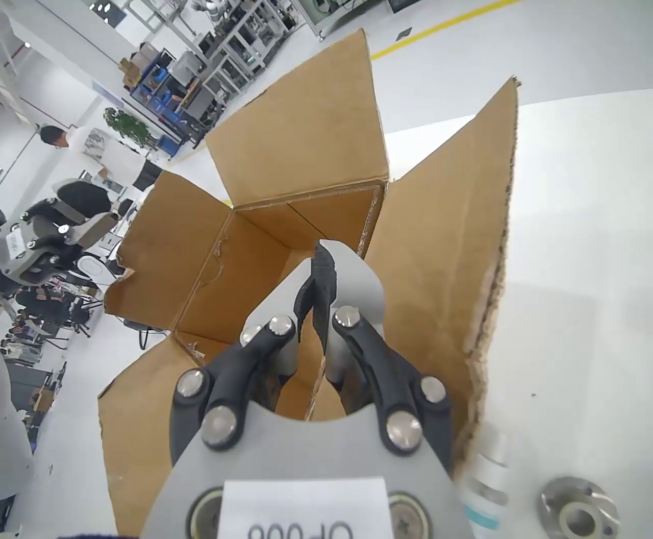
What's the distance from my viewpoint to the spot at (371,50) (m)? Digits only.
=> 2.09
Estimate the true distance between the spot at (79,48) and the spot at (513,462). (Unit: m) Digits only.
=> 6.92
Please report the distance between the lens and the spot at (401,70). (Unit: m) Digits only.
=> 1.68
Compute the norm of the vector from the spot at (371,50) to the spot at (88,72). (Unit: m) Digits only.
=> 5.20
